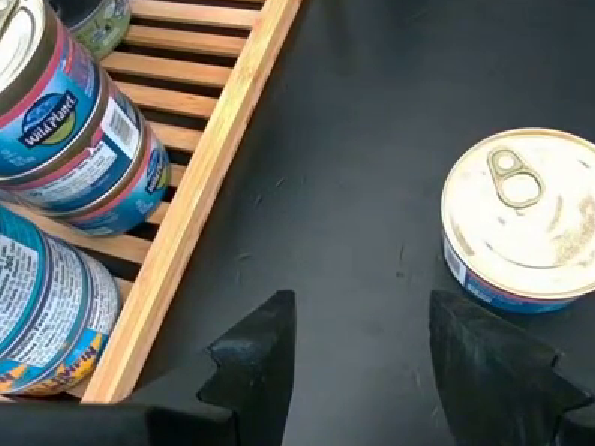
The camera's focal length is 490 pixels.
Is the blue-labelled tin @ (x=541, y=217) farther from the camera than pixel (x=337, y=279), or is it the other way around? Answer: pixel (x=337, y=279)
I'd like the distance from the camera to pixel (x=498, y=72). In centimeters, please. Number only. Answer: 30.2
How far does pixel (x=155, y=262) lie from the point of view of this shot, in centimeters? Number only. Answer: 27.5
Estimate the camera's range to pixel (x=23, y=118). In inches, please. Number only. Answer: 8.1
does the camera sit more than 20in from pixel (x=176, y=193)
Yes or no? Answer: No
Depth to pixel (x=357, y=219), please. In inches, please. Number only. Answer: 11.0
